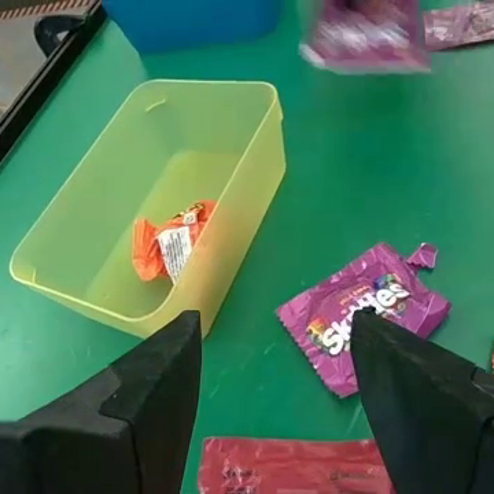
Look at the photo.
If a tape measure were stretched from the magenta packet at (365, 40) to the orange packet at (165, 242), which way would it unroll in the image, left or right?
left
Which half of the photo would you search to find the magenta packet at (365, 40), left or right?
right
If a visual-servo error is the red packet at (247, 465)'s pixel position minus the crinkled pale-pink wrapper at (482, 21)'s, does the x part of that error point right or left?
left
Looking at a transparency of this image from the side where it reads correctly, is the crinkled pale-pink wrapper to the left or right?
right
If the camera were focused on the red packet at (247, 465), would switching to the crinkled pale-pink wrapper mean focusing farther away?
yes
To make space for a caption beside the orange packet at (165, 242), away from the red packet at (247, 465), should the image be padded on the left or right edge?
left
